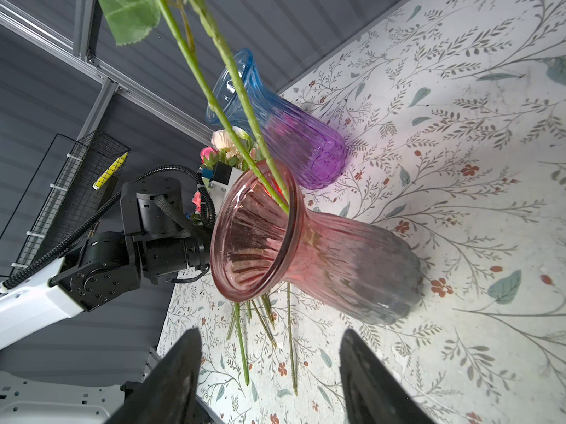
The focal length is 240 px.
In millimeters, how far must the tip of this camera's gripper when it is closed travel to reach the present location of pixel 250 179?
131

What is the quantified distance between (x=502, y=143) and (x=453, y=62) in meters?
0.138

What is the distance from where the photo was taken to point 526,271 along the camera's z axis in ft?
0.732

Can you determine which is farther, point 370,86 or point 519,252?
point 370,86

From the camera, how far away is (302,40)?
0.562 m

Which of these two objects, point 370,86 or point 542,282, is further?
point 370,86

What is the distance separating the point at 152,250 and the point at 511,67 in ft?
1.558

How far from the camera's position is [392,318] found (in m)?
0.262

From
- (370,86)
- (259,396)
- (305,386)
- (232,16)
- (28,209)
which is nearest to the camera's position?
(305,386)

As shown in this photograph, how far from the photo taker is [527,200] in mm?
237

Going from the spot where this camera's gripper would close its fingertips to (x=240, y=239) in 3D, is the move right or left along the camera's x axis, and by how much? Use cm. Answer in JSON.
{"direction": "left", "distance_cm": 3.2}

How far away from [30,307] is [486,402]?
0.470 meters

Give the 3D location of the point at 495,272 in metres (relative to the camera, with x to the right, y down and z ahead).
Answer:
(0.199, 0.053, 0.237)

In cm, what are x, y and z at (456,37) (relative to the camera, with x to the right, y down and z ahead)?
(23.9, -22.7, 33.8)

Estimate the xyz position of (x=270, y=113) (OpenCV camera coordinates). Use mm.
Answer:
(-19, -123, 315)

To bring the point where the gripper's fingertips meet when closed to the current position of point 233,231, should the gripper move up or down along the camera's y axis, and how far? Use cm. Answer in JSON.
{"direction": "up", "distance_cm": 3.2}

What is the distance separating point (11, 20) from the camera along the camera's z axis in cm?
57.6

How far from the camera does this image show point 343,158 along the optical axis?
39.0 centimetres

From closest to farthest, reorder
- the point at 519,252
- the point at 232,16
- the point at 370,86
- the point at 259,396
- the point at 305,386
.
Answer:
the point at 519,252, the point at 305,386, the point at 259,396, the point at 370,86, the point at 232,16

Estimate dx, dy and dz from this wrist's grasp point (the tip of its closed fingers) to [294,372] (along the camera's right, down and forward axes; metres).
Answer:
(0.022, 0.171, 0.258)

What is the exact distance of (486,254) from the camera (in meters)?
0.246

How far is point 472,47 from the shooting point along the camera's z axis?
1.042ft

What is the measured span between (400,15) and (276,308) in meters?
0.530

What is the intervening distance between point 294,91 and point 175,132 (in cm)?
52.0

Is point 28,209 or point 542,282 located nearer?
point 542,282

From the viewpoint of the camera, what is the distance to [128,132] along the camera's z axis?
767 millimetres

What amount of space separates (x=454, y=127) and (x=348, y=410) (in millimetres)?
330
